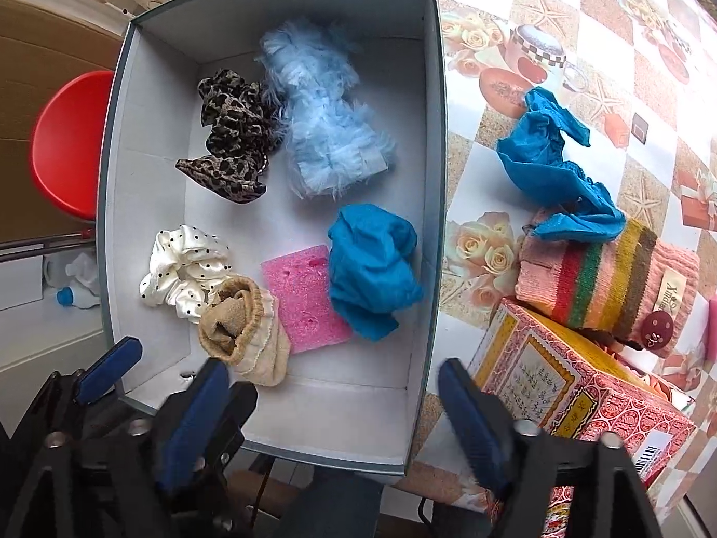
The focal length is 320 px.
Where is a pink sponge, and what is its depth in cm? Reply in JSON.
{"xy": [296, 278], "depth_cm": 21.9}
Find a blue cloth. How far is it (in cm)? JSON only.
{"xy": [374, 283], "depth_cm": 16.3}
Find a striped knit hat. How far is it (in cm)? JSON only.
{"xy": [584, 285], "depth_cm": 16.2}
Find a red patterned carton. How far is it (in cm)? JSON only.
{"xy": [550, 374], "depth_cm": 11.3}
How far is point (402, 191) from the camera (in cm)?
21.6
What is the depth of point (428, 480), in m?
0.24
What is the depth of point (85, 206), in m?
0.42
